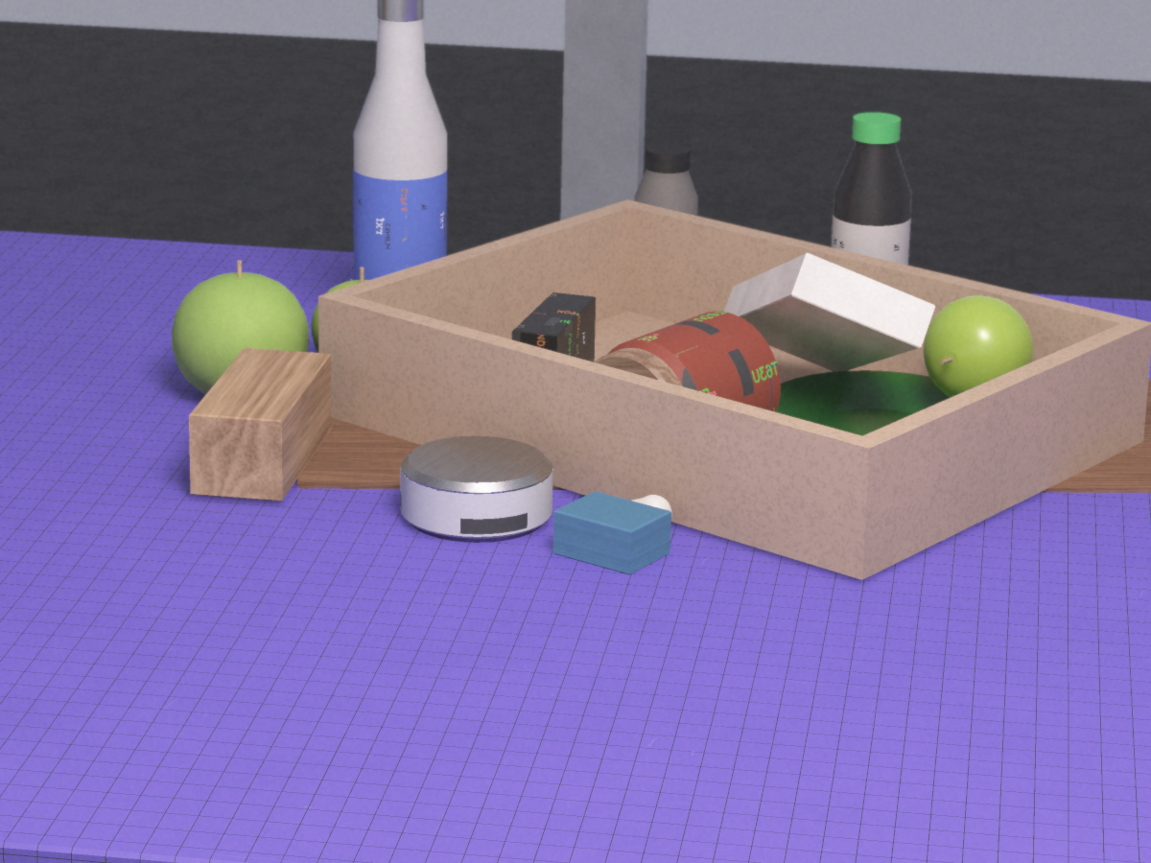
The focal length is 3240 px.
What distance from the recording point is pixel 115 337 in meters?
2.118

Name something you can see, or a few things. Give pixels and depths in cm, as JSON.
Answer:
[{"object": "bottle", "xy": [399, 153], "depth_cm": 205.7}, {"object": "box", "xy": [831, 314], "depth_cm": 186.3}]

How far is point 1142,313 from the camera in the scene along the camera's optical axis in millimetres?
2216

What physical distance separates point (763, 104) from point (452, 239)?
3.637 feet

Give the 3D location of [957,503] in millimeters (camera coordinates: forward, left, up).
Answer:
(1801, -212, -40)

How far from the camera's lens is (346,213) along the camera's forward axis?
537.8 cm

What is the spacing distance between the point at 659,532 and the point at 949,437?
168 millimetres

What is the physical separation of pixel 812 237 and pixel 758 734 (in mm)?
3786

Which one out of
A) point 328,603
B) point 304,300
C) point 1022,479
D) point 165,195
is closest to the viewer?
point 328,603

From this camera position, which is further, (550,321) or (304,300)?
(304,300)

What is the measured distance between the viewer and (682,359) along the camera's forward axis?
1847mm

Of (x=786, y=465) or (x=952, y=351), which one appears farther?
(x=952, y=351)

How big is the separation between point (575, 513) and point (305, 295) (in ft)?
1.670

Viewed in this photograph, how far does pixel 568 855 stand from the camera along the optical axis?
1432 mm

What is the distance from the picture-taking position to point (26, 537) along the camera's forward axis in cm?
177.9

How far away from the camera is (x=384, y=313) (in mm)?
1921

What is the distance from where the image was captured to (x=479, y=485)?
177.3 cm

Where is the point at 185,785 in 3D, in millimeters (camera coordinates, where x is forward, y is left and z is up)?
(1490, 179, -163)
